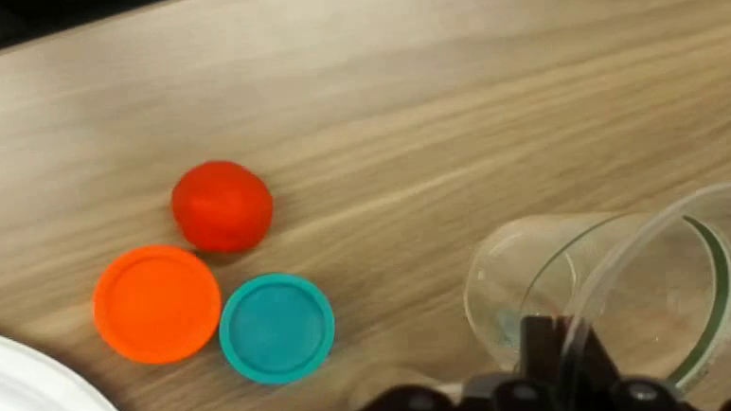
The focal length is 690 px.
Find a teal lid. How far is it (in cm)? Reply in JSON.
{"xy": [277, 317], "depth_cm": 31.5}
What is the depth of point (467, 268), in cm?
38.9
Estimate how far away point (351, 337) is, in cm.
37.7
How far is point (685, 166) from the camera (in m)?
0.419
